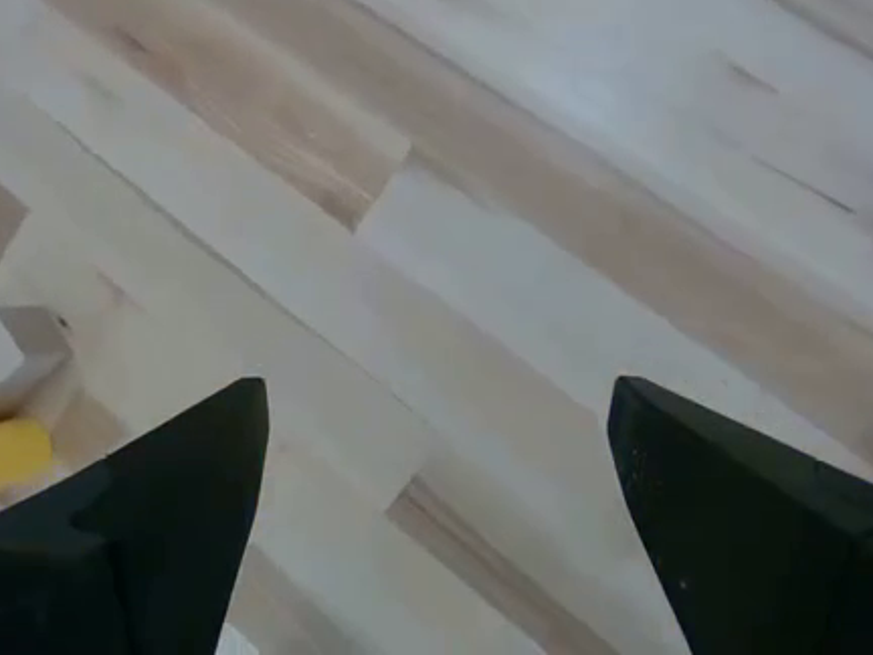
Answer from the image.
Input: Seen from the wrist camera, should the robot steer its gripper left or right to retreat from the plain wooden block at (11,352)?
Options: left | right
Output: right
Input: If this photo were rotated a quarter turn anticlockwise, which part would the plain wooden block at (11,352) end up in, bottom or top?
Options: top | bottom
Output: bottom
